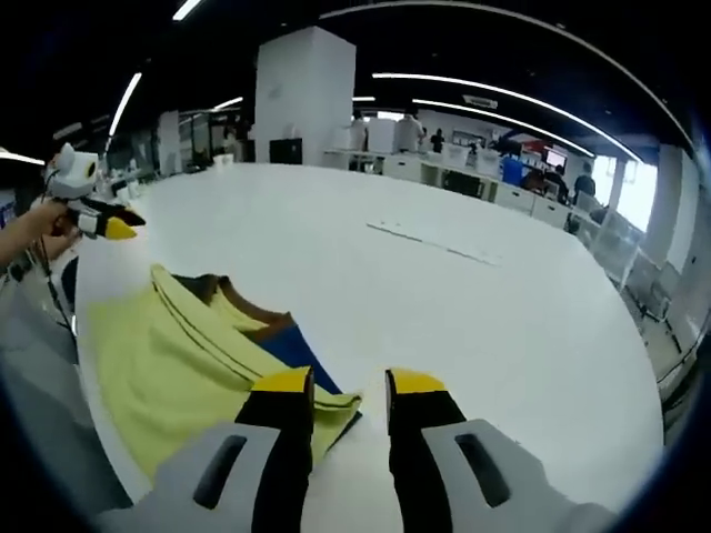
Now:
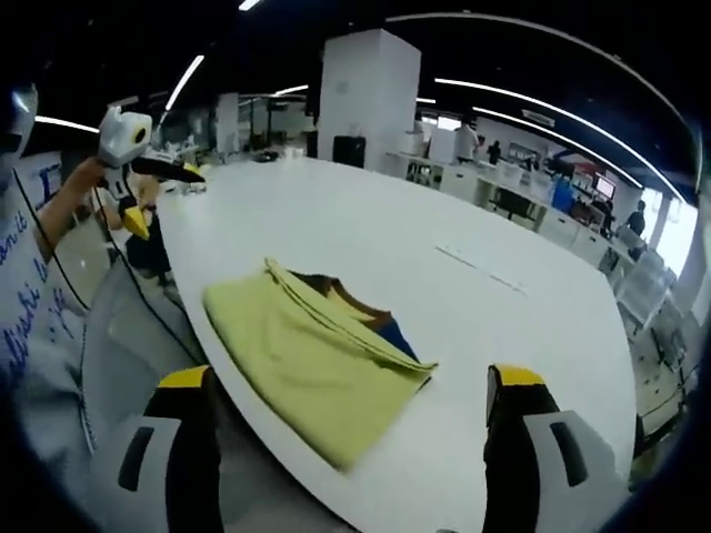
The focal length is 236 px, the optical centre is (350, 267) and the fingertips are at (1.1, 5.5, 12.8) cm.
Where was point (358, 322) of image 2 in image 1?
[239, 333]
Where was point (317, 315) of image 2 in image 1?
[189, 329]
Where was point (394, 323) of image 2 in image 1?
[295, 329]
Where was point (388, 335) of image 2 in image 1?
[279, 349]
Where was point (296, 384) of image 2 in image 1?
[156, 431]
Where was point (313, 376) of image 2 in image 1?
[177, 420]
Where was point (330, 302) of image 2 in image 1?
[212, 309]
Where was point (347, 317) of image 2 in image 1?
[227, 327]
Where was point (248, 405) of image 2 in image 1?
[117, 459]
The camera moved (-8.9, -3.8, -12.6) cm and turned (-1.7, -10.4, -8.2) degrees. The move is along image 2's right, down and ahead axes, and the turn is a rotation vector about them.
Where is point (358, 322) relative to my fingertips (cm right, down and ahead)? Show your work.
In image 1: (239, 333)
Lens distortion: too large to triangulate
Depth by eye ≈ 35.4 cm
Right of the camera ≈ 1.1 cm
Down from the camera ≈ 8.5 cm
From the fingertips = (right, down, depth) - fingertips = (1.1, 8.5, 35.4) - (1.1, 5.5, 12.8) = (0.0, 3.0, 22.6) cm
Between the fingers? no
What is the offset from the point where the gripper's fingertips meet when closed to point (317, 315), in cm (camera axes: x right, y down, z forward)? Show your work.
In image 1: (189, 329)
Lens distortion: too large to triangulate
Depth by eye ≈ 36.0 cm
Right of the camera ≈ -5.3 cm
Down from the camera ≈ 7.6 cm
From the fingertips = (right, down, depth) - fingertips = (-5.3, 7.6, 36.0) - (1.1, 5.5, 12.8) = (-6.4, 2.1, 23.2) cm
Between the fingers? no
